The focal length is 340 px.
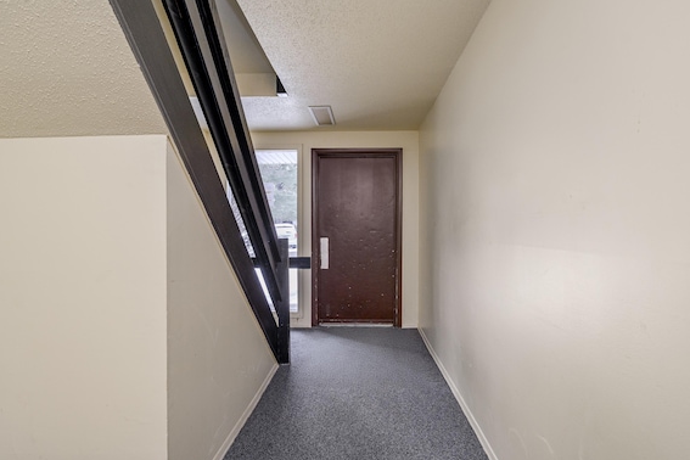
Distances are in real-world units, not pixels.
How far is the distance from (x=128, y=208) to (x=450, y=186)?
6.12 ft

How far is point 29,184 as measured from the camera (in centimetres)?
119

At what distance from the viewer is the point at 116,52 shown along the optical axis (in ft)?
2.95

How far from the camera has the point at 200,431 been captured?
1430 millimetres

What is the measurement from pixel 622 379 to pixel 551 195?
0.54 metres

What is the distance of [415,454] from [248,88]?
105 inches

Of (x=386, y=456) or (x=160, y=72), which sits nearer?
(x=160, y=72)

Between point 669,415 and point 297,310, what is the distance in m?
3.40

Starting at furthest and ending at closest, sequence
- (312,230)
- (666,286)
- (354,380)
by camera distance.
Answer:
(312,230) → (354,380) → (666,286)

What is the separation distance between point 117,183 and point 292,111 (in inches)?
82.3

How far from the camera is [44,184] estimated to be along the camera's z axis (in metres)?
1.18

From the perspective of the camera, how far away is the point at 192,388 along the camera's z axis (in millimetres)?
1368

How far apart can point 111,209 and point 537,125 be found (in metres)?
1.49

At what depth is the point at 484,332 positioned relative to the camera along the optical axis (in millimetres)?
1644

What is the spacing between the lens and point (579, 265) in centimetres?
94

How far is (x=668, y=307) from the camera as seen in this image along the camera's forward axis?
676 mm

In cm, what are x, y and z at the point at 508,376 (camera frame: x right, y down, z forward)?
(67, 60, 139)

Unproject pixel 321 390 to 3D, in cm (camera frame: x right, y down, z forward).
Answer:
(-16, 109, 233)

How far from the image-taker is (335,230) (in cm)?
380

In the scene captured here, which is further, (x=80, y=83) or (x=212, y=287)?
(x=212, y=287)

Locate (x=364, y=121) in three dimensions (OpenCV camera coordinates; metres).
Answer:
(0.19, -1.06, 3.31)

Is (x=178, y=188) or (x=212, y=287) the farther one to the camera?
(x=212, y=287)

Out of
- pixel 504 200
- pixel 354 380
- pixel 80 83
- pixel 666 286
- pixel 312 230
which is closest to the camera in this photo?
pixel 666 286
